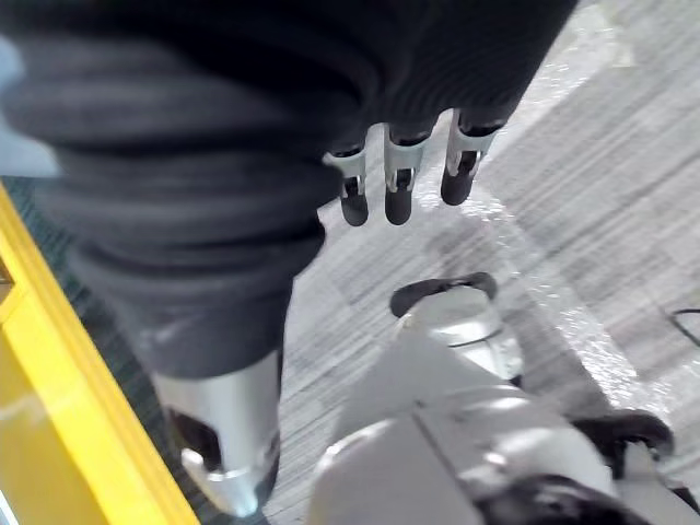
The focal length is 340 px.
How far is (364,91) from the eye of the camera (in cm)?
6.8

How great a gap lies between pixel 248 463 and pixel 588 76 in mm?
701

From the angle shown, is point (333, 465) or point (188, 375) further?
point (333, 465)

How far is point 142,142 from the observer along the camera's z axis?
0.162 ft

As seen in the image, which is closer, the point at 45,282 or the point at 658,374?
the point at 658,374

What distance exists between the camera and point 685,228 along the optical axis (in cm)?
49.4

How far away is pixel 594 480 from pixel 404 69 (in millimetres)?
165

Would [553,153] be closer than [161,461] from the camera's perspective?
Yes

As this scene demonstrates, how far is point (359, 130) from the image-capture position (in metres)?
0.078

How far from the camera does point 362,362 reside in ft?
2.141

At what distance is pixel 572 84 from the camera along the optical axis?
53.2cm

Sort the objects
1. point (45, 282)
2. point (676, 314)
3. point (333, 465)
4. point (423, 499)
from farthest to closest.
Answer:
point (45, 282), point (676, 314), point (333, 465), point (423, 499)

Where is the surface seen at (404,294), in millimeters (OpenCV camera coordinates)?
(123, 27, 600)

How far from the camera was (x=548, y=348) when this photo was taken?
0.553 meters

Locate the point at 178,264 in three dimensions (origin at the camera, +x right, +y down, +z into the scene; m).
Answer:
(-0.027, -0.003, 0.060)

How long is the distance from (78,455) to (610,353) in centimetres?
90.5

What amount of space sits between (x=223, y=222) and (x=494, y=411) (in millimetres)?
142

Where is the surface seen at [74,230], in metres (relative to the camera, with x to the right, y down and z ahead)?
(-0.045, -0.009, 0.060)

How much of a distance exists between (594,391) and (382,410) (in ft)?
1.805

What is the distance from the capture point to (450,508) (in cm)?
11.8

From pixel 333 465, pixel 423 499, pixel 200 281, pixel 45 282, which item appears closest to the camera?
pixel 200 281

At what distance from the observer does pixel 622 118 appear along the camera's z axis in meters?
0.513

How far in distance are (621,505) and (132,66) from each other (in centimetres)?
19.0
